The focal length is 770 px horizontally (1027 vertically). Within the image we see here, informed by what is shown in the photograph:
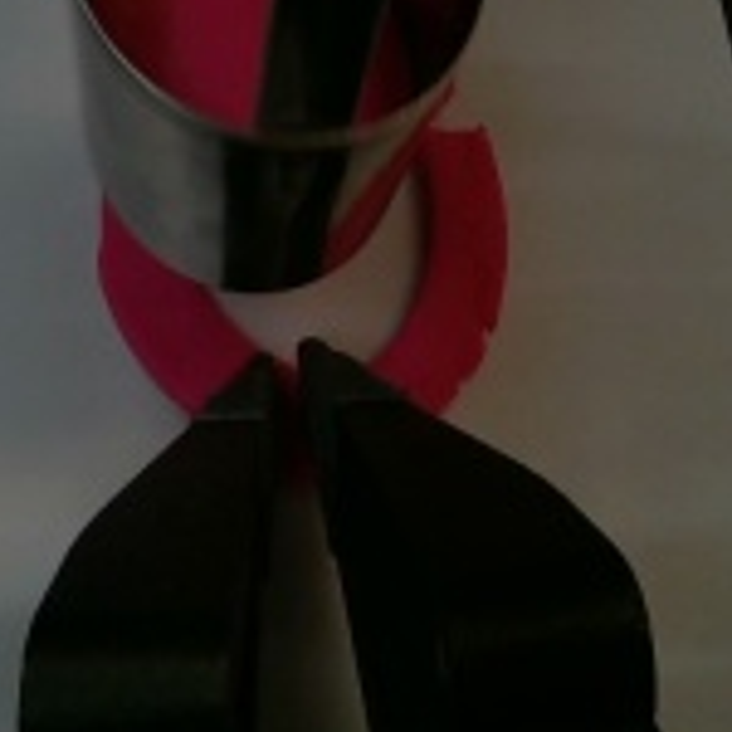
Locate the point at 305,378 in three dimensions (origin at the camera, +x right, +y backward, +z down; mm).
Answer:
(-11, -139, 2)

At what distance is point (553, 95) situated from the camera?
0.169m

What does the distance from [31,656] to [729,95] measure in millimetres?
170

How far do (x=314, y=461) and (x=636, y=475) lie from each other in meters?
0.064

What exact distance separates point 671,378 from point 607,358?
13mm

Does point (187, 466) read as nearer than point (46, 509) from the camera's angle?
Yes

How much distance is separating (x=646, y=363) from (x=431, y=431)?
0.068 m

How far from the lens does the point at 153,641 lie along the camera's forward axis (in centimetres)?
7.2

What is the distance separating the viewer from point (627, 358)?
0.159 meters

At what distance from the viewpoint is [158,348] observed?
0.133 metres

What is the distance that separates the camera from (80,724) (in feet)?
0.226

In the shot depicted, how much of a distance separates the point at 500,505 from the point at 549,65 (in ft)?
0.338

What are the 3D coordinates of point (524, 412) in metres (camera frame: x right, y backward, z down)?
(0.030, -0.153, 0.006)

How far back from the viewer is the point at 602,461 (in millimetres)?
154

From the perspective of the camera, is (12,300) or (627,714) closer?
(627,714)

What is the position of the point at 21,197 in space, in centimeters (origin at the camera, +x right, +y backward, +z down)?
(-6.9, -14.5, -2.5)

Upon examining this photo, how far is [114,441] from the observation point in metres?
0.139

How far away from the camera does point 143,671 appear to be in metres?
0.070

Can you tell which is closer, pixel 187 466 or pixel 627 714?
pixel 627 714

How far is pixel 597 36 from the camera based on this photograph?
174mm

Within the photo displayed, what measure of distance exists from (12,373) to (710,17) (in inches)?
6.50

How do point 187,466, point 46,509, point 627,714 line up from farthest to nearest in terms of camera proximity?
point 46,509, point 187,466, point 627,714

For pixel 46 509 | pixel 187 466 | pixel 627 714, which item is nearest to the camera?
pixel 627 714
